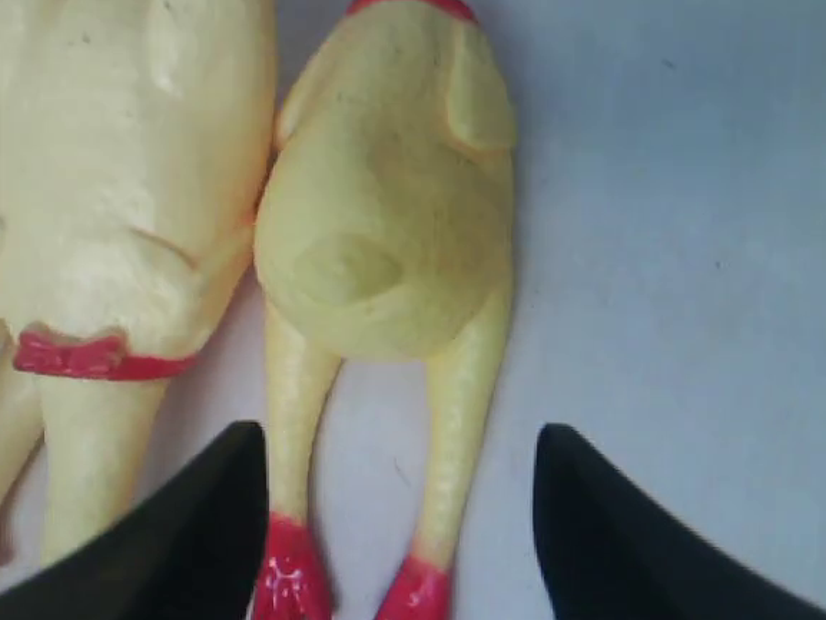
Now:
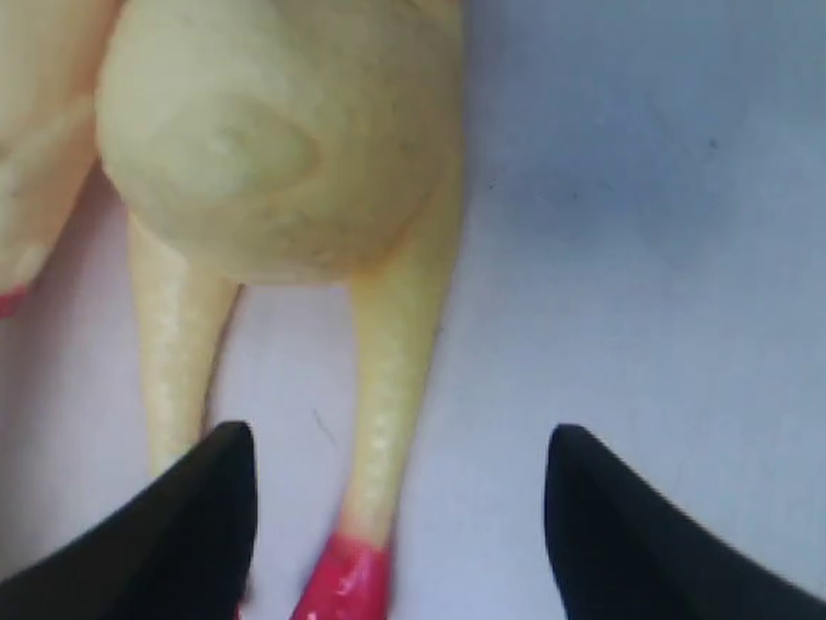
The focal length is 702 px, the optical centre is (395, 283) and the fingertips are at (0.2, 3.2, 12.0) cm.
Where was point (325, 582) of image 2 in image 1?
[398, 596]
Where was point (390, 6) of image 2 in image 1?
[455, 166]
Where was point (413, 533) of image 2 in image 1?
[470, 564]
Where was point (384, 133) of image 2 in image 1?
[449, 257]
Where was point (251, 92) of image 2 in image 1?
[359, 230]
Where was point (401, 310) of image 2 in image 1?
[461, 383]
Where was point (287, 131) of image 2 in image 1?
[381, 257]
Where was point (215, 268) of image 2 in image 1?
[326, 345]
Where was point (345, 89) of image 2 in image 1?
[421, 228]
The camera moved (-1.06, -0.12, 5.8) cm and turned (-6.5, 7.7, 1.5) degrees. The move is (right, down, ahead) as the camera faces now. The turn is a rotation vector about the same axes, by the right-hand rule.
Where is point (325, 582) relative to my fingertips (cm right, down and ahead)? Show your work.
In image 1: (398, 596)
Lens distortion: small
With the camera's turn undone = (398, 596) rotated by (6.5, -7.7, -1.5) degrees = (312, 508)
Disparity in y = 508 - 582 = -74 px
Pixels from centre = 508 - 283 = 225 px
Depth = (focal length * move down - pixels from centre * move ahead) / disparity = (702 * (-0.12) - 225 * 5.8) / (-74) = (-84.24 - 1305) / (-74) = -1389.24 / (-74) = 18.8 cm
Right of the camera = (x - centre x) * depth / focal length = (325 - 395) * 18.8 / 702 = -1.9 cm
Down from the camera = (y - centre y) * depth / focal length = (582 - 283) * 18.8 / 702 = 8.0 cm
From the fingertips = (right, down, depth) - fingertips = (-1.9, 8.0, 18.8) - (0.2, 3.2, 12.0) = (-2.1, 4.8, 6.8) cm
Would the fingertips close on that exact spot? no
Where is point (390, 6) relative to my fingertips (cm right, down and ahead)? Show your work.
In image 1: (455, 166)
Lens distortion: small
With the camera's turn undone = (455, 166) rotated by (6.5, -7.7, -1.5) degrees = (357, 82)
Disparity in y = 82 - 6 = 76 px
Pixels from centre = 82 - 283 = -201 px
Depth = (focal length * move down - pixels from centre * move ahead) / disparity = (702 * (-0.12) - (-201) * 5.8) / 76 = (-84.24 - (-1165.8)) / 76 = 1081.56 / 76 = 14.2 cm
Right of the camera = (x - centre x) * depth / focal length = (390 - 395) * 14.2 / 702 = -0.1 cm
Down from the camera = (y - centre y) * depth / focal length = (6 - 283) * 14.2 / 702 = -5.6 cm
From the fingertips = (right, down, depth) - fingertips = (-0.1, -5.6, 14.2) - (0.2, 3.2, 12.0) = (-0.3, -8.8, 2.2) cm
Would the fingertips close on that exact spot? no
